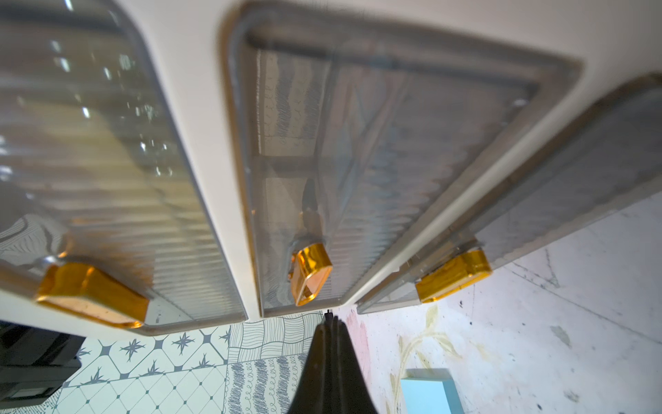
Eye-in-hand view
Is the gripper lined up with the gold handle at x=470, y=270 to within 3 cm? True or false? false
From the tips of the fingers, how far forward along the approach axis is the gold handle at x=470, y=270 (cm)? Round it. Roughly 2 cm ahead of the tips.
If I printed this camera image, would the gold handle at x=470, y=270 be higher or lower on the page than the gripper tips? In the camera image, the gold handle at x=470, y=270 appears higher than the gripper tips.
